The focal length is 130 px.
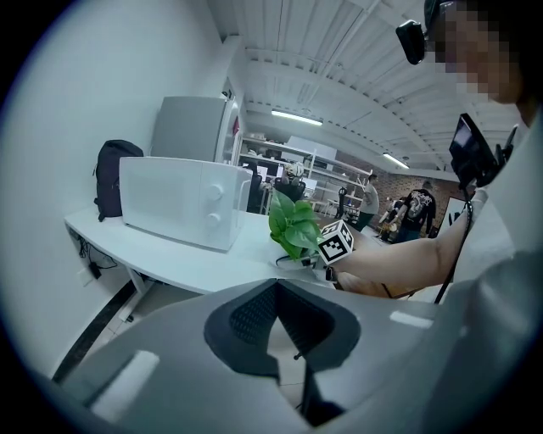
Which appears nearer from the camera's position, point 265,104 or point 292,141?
point 265,104

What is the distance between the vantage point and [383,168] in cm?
377.7

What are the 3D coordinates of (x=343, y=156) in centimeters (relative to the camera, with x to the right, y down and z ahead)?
(232.2, -206.5, 386.4)

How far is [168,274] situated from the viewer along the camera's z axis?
0.772ft

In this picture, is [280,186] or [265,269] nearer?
[265,269]

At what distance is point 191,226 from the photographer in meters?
0.331

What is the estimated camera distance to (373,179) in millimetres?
2419

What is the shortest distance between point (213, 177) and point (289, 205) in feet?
0.655

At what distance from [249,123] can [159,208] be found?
394.1cm

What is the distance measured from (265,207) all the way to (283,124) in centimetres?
248.1

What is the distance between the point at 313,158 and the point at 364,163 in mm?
2400

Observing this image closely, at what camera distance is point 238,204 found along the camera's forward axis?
1.310ft

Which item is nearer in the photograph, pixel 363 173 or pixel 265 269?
pixel 265 269

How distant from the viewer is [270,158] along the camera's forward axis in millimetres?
3137

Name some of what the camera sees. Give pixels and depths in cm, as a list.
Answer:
- bench (170,258): 27.8 cm
- potted plant (293,225): 28.3 cm

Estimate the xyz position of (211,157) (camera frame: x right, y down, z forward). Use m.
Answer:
(-0.423, -0.401, 0.771)

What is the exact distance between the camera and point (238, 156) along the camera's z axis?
3.037 m

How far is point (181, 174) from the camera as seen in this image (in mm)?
288
